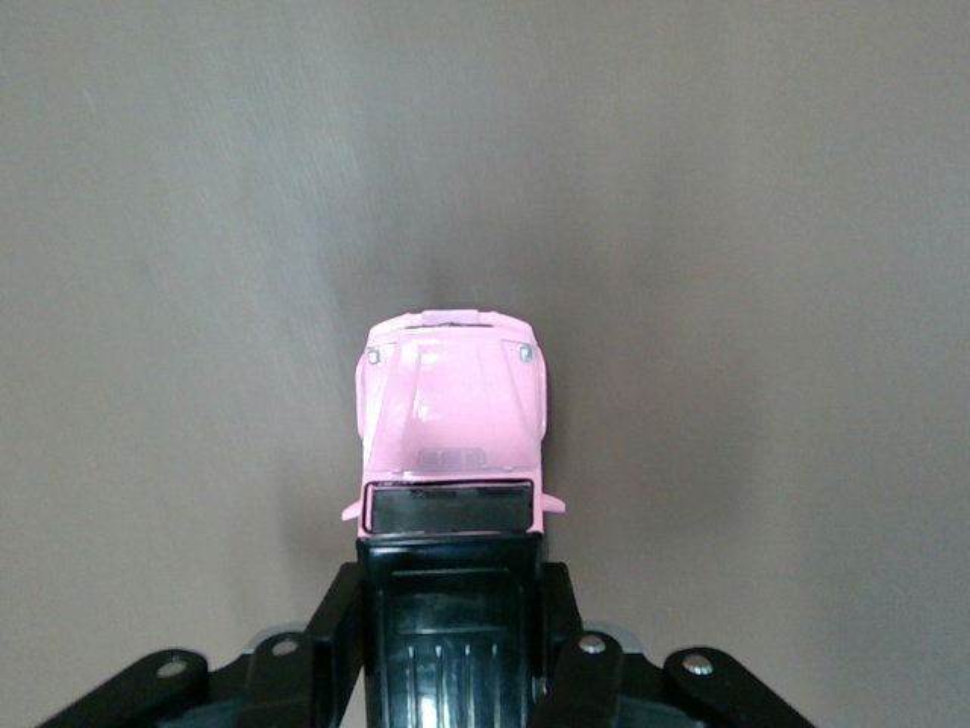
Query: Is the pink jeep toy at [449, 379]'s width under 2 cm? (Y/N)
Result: N
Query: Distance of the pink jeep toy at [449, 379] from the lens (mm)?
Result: about 143 mm
